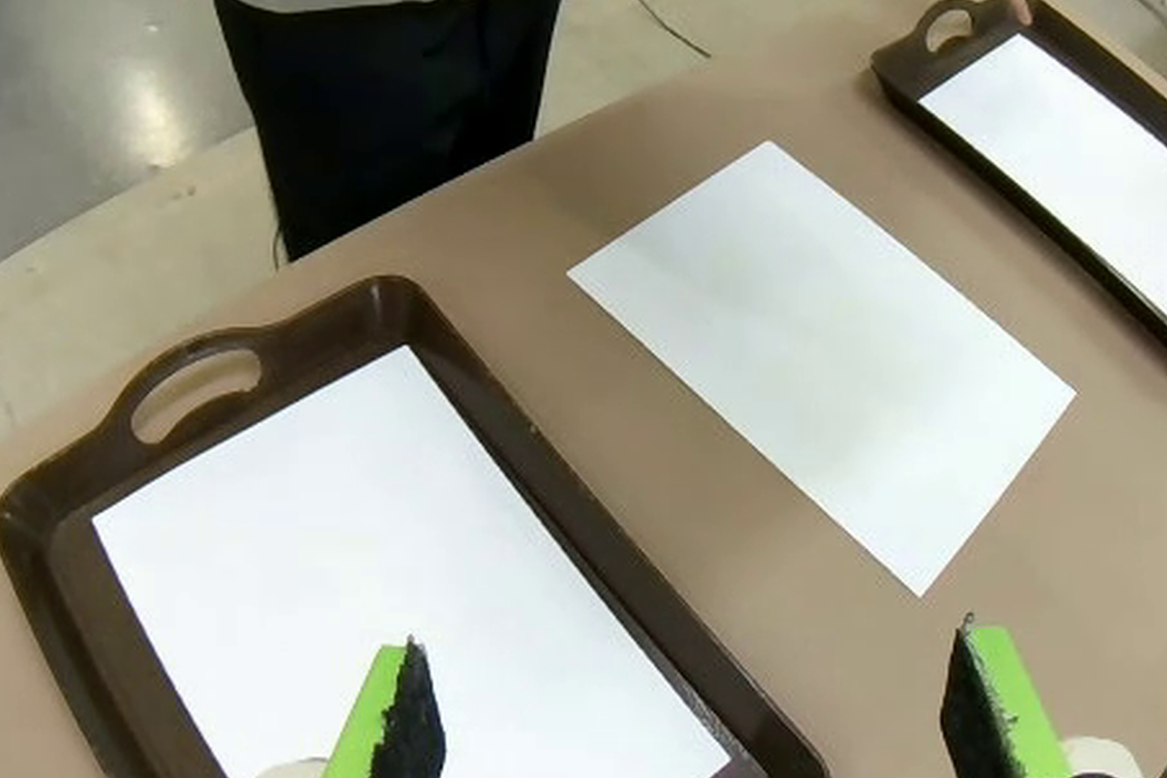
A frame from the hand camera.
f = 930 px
Query: How long does the sheet seen at (799, 320) measure from end to end?
Result: around 29.5 centimeters
